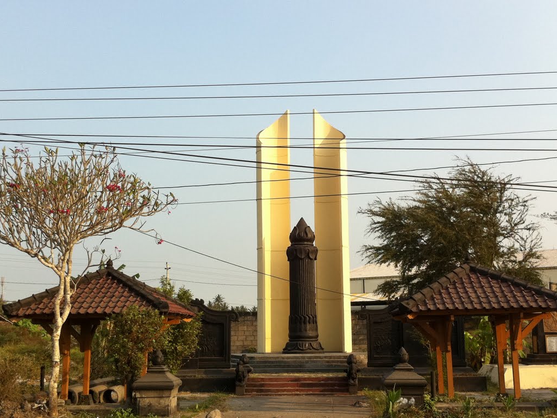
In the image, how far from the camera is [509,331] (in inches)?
582

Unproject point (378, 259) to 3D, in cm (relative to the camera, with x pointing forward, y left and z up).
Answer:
(3397, -521, -265)

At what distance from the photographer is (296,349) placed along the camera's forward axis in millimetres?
22547

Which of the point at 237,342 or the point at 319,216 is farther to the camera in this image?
the point at 237,342

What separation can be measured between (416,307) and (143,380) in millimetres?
6029

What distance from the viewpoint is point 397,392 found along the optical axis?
12768mm

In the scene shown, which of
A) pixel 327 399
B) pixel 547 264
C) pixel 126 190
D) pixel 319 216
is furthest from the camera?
pixel 547 264

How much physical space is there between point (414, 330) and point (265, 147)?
870 cm

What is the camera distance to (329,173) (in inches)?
967

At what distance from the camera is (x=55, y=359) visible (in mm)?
13262

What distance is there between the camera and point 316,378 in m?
18.7

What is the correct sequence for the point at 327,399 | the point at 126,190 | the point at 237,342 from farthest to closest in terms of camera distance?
the point at 237,342 → the point at 327,399 → the point at 126,190

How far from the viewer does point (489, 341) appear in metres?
21.5

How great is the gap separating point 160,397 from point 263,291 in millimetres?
10836

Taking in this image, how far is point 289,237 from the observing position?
24719mm

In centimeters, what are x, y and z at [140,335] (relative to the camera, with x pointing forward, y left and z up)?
(1472, 313, -286)

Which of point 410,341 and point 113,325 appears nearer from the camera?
point 113,325

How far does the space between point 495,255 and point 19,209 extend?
23.8 m

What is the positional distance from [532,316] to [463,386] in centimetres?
437

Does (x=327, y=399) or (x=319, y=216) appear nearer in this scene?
(x=327, y=399)

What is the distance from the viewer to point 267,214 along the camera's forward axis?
24.6 meters

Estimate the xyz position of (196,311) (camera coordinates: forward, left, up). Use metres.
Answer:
(19.67, 2.47, -3.09)

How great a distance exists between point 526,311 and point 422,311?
2210mm
